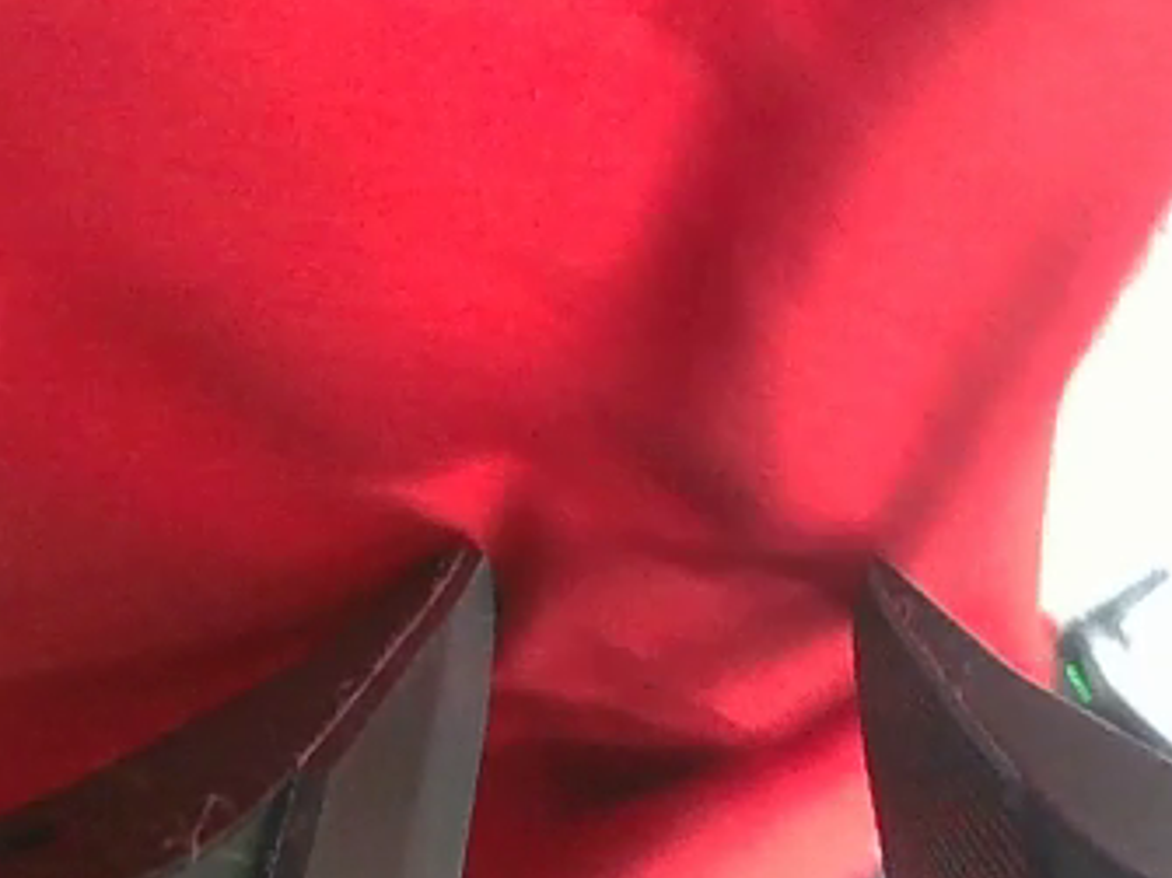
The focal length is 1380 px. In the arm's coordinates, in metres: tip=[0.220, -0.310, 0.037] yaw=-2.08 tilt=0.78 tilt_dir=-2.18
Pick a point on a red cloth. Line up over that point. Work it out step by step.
Red cloth: pixel (260, 78)
Spot straight below the gripper: (659, 588)
Gap right in the picture ≈ -0.015 m
Gap up in the picture ≈ 0.062 m
Picture right, in the arm's axes = (cos(yaw), sin(yaw)) = (cos(-2.08), sin(-2.08)) = (-0.487, -0.873)
Picture up, in the arm's axes = (-sin(yaw), cos(yaw)) = (0.873, -0.487)
Move = gap right * picture right + gap up * picture up = -0.015 * (-0.487, -0.873) + 0.062 * (0.873, -0.487) = (0.061, -0.017) m
Target = tip + move = (0.220, -0.310) + (0.061, -0.017) = (0.281, -0.327) m
Distance to move = sqrt(0.061^2 + (-0.017)^2) = 0.063 m
Lined up before moving (within 0.02 m)? 0.063 >= 0.02, so no
